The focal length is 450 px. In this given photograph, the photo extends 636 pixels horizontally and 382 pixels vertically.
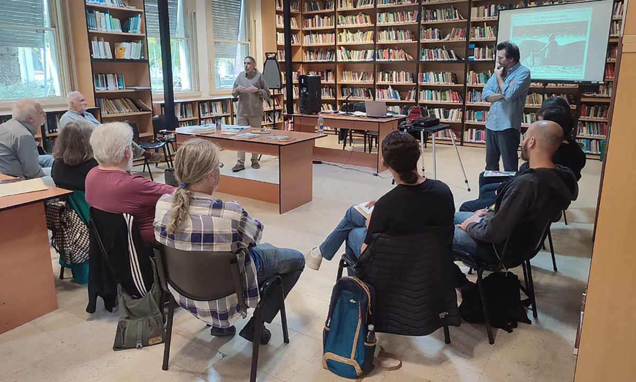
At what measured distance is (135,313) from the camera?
7.65 feet

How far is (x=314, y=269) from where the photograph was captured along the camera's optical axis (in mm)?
2639

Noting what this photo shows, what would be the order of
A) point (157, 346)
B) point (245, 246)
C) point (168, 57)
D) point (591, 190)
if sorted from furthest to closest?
point (168, 57) > point (591, 190) > point (157, 346) > point (245, 246)

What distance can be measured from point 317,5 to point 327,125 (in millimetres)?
4279

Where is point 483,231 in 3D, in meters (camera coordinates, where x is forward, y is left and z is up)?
(2.31, -0.85, -0.21)

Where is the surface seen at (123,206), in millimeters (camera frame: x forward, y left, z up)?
(2285, 989, -77)

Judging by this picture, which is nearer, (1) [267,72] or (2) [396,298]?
(2) [396,298]

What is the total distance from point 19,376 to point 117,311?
25.5 inches

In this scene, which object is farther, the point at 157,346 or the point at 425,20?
the point at 425,20

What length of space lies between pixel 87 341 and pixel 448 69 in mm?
7794

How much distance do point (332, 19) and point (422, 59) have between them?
89.4 inches

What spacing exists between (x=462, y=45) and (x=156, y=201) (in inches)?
289

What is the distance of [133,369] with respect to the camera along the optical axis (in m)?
2.15

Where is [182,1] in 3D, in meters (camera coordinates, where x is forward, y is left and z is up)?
(7.72, 2.34, 3.25)

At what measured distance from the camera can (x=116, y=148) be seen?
236cm

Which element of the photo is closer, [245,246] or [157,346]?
[245,246]

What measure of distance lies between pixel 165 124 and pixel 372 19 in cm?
479

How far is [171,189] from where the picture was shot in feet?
7.91

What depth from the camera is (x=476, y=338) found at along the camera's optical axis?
94.1 inches

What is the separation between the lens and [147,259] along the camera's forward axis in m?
2.30

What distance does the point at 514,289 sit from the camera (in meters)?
2.49

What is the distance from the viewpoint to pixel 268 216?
442 centimetres

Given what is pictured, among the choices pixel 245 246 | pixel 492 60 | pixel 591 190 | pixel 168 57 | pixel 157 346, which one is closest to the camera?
pixel 245 246
